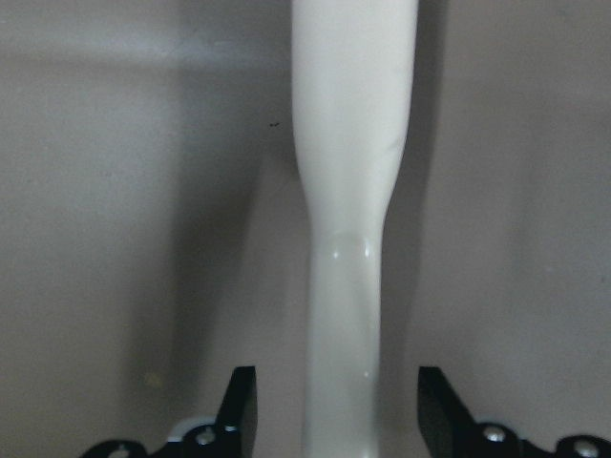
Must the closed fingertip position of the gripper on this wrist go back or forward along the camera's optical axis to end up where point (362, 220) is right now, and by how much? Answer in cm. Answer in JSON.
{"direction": "back", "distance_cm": 1.8}

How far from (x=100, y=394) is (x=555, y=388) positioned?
21.6 centimetres

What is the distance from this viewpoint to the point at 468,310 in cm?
20.0

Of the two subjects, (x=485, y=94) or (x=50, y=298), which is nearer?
(x=485, y=94)

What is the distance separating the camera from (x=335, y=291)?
0.465 feet

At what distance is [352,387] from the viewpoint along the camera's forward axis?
14.3 cm

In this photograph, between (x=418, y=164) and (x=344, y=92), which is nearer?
(x=344, y=92)

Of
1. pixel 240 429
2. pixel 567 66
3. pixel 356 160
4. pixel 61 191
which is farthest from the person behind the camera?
pixel 61 191

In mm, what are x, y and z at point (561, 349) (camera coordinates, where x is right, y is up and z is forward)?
(115, -54, 200)

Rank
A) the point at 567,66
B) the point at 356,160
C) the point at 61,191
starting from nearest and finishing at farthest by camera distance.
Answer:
the point at 356,160, the point at 567,66, the point at 61,191

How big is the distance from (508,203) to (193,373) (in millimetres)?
164

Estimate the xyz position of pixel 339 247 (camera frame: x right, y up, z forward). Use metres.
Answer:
(0.010, -0.005, 0.142)

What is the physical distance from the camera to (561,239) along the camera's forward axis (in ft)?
0.633

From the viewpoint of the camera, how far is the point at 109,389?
0.216 metres

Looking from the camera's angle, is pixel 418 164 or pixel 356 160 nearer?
pixel 356 160

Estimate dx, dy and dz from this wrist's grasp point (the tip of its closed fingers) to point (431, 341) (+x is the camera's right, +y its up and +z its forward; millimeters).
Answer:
(44, 7, 43)

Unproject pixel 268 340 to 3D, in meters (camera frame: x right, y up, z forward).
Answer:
(-0.018, -0.051, 0.208)

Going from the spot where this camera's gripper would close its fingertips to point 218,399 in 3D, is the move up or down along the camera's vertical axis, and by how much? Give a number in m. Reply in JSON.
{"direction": "down", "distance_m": 0.024}

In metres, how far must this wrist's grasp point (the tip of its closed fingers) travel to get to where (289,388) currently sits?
0.057

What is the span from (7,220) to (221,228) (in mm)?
101

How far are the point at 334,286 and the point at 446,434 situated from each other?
53 mm

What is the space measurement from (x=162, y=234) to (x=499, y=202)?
0.495 ft

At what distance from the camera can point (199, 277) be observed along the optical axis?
0.672 ft

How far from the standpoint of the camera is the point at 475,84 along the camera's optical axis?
0.608ft

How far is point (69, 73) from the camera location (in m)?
0.195

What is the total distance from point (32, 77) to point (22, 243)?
0.076 m

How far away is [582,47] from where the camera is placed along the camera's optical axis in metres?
0.181
